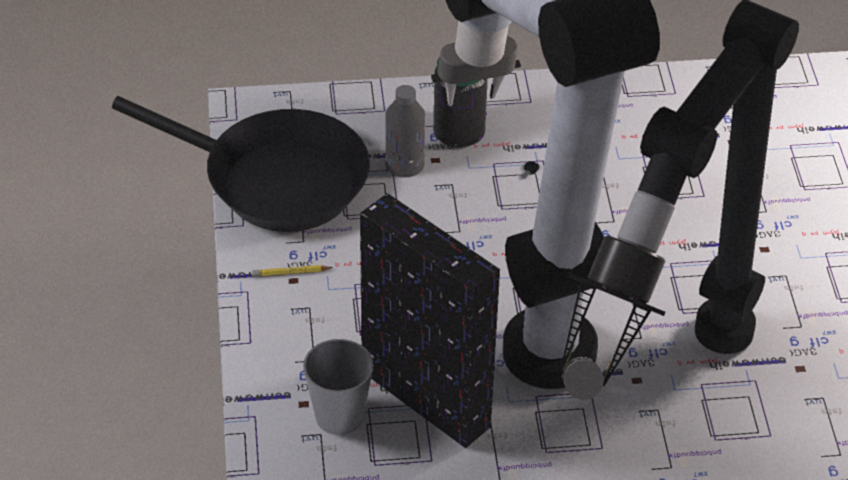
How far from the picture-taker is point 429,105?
127.58 inches

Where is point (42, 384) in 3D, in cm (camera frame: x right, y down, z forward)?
(-71.0, 26.9, 390.3)

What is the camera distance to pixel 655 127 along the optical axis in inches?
95.94

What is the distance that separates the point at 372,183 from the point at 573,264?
1.669 feet

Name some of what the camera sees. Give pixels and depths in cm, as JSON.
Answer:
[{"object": "cup", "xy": [338, 384], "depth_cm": 281.2}, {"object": "box", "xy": [428, 318], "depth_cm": 266.1}]

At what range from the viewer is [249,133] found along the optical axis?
3153 mm

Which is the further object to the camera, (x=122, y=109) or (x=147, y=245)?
(x=147, y=245)

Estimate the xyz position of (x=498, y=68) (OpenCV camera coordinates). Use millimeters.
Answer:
(101, -231, 2829)

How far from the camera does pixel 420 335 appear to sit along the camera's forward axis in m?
2.698

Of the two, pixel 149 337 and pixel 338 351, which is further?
pixel 149 337

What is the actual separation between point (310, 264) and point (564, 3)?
0.767 m

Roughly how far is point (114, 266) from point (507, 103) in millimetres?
1169

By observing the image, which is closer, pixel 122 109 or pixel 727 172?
pixel 727 172

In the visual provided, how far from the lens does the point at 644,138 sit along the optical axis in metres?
2.444

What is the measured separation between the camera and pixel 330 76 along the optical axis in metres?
4.512

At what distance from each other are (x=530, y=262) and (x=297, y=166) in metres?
0.567

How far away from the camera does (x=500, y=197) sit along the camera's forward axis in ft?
10.180

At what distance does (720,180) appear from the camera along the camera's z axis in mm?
3135
